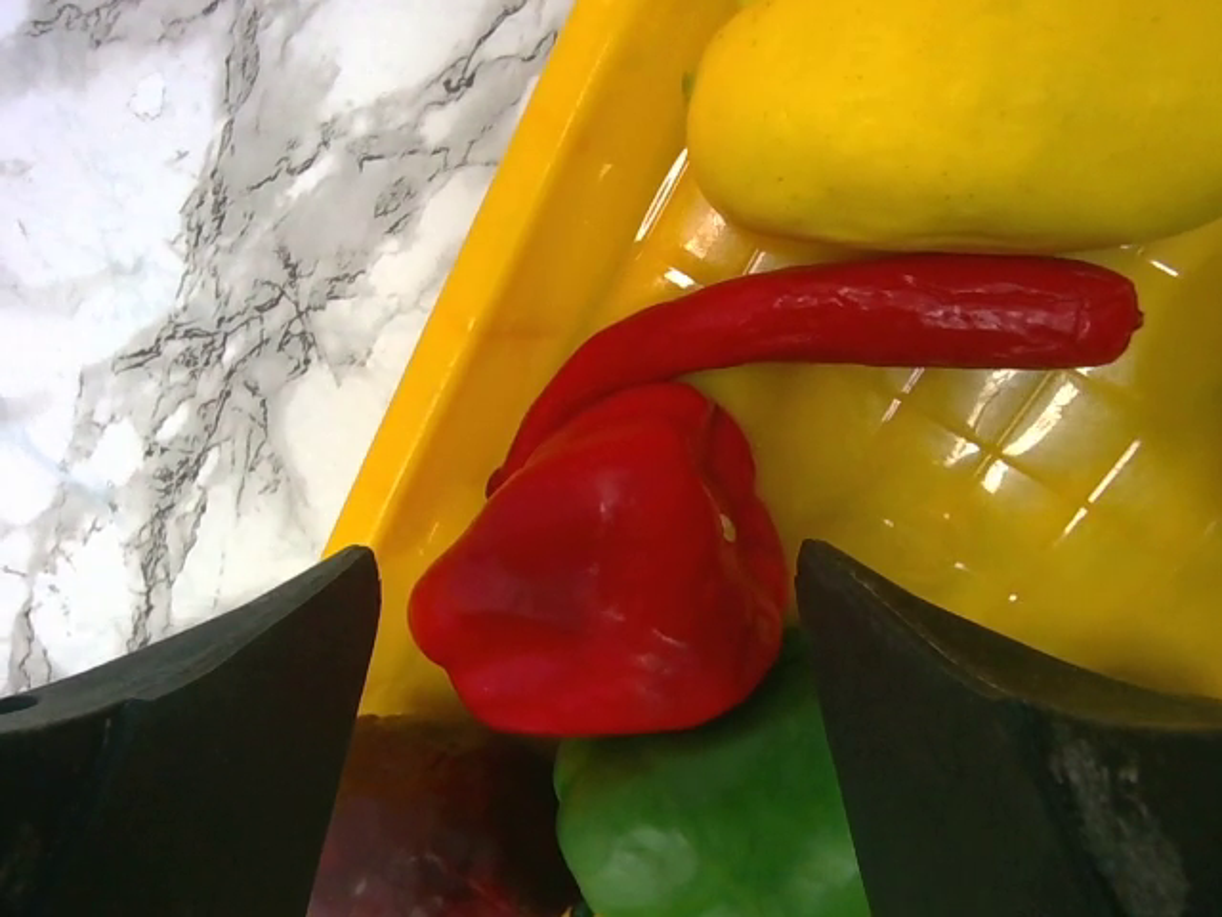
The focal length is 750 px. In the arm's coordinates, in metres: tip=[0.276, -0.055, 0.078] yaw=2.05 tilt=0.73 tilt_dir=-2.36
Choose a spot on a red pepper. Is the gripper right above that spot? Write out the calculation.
Red pepper: pixel (611, 554)
Spot straight below the gripper: (585, 561)
Offset right in the image: about 0.007 m
Offset up in the image: about 0.003 m
Image right, in the arm's axes = (cos(yaw), sin(yaw)) = (cos(2.05), sin(2.05)) = (-0.461, 0.887)
Image up, in the arm's axes = (-sin(yaw), cos(yaw)) = (-0.887, -0.461)
Move = offset right * image right + offset up * image up = 0.007 * (-0.461, 0.887) + 0.003 * (-0.887, -0.461) = (-0.006, 0.005) m
New position = tip + move = (0.276, -0.055) + (-0.006, 0.005) = (0.270, -0.050) m
Distance to move = sqrt((-0.006)^2 + 0.005^2) = 0.008 m
Lined up (within 0.02 m)? 0.008 < 0.02, so yes
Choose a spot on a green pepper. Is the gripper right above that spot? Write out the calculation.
Green pepper: pixel (707, 812)
Spot straight below the gripper: (585, 561)
Offset right in the image: about 0.025 m
Offset up in the image: about -0.051 m
Image right, in the arm's axes = (cos(yaw), sin(yaw)) = (cos(2.05), sin(2.05)) = (-0.461, 0.887)
Image up, in the arm's axes = (-sin(yaw), cos(yaw)) = (-0.887, -0.461)
Move = offset right * image right + offset up * image up = 0.025 * (-0.461, 0.887) + (-0.051) * (-0.887, -0.461) = (0.034, 0.046) m
New position = tip + move = (0.276, -0.055) + (0.034, 0.046) = (0.310, -0.009) m
Distance to move = sqrt(0.034^2 + 0.046^2) = 0.057 m
Lined up (within 0.02 m)? 0.057 >= 0.02, so no
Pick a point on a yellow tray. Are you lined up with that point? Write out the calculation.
Yellow tray: pixel (501, 308)
Spot straight below the gripper: (585, 561)
Offset right in the image: about -0.018 m
Offset up in the image: about 0.049 m
Image right, in the arm's axes = (cos(yaw), sin(yaw)) = (cos(2.05), sin(2.05)) = (-0.461, 0.887)
Image up, in the arm's axes = (-sin(yaw), cos(yaw)) = (-0.887, -0.461)
Move = offset right * image right + offset up * image up = -0.018 * (-0.461, 0.887) + 0.049 * (-0.887, -0.461) = (-0.035, -0.039) m
New position = tip + move = (0.276, -0.055) + (-0.035, -0.039) = (0.241, -0.094) m
Distance to move = sqrt((-0.035)^2 + (-0.039)^2) = 0.052 m
Lined up (within 0.02 m)? 0.052 >= 0.02, so no
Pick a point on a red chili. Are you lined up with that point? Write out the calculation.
Red chili: pixel (860, 316)
Spot straight below the gripper: (585, 561)
Offset right in the image: about 0.052 m
Offset up in the image: about 0.048 m
Image right, in the arm's axes = (cos(yaw), sin(yaw)) = (cos(2.05), sin(2.05)) = (-0.461, 0.887)
Image up, in the arm's axes = (-sin(yaw), cos(yaw)) = (-0.887, -0.461)
Move = offset right * image right + offset up * image up = 0.052 * (-0.461, 0.887) + 0.048 * (-0.887, -0.461) = (-0.067, 0.024) m
New position = tip + move = (0.276, -0.055) + (-0.067, 0.024) = (0.209, -0.031) m
Distance to move = sqrt((-0.067)^2 + 0.024^2) = 0.071 m
Lined up (within 0.02 m)? 0.071 >= 0.02, so no
